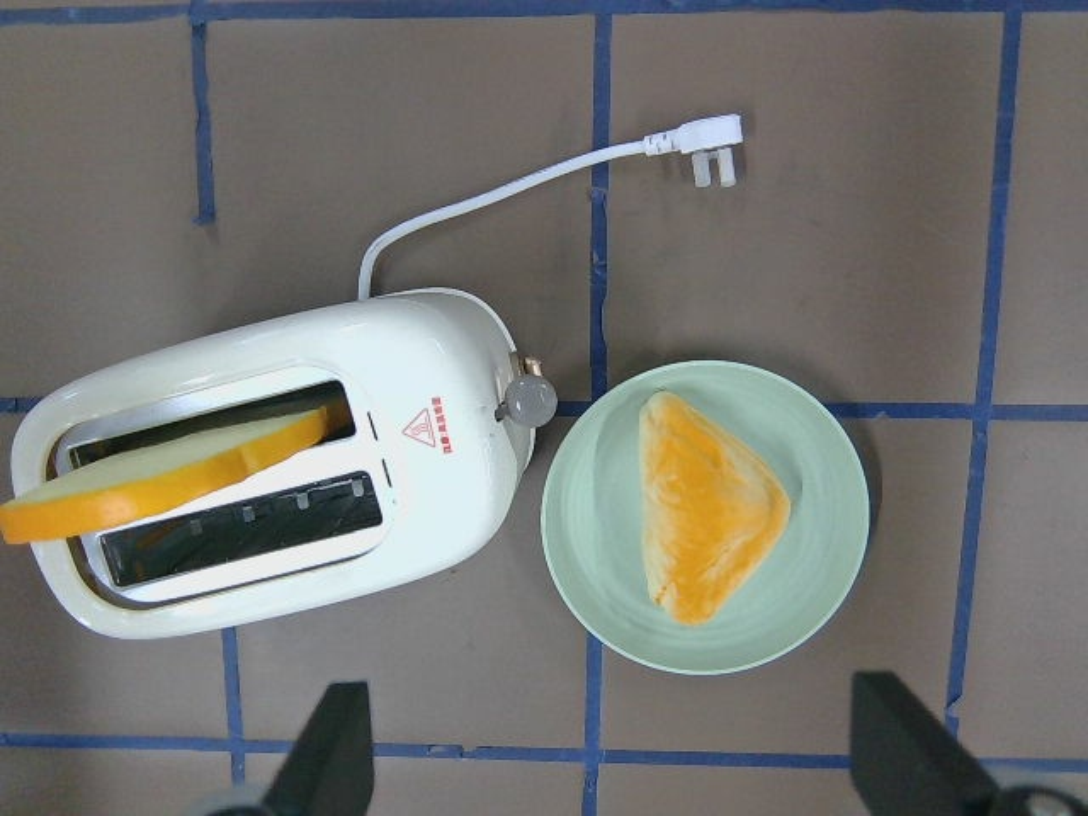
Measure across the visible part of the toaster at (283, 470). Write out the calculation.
Actual size: about 12.9 cm
Edges: (245, 326), (318, 604)
Apparent size = sqrt((318 - 245)^2 + (604 - 326)^2) = 287 px
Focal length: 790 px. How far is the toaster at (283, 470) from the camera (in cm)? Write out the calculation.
Distance from the camera = focal length * actual size / apparent size = 790 * 12.9 / 287 = 35.5 cm
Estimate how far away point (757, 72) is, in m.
0.462
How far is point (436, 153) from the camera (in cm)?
47.7
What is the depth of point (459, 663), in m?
0.528
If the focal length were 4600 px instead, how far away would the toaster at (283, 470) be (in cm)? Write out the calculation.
Distance from the camera = focal length * actual size / apparent size = 4600 * 12.9 / 287 = 206.8 cm
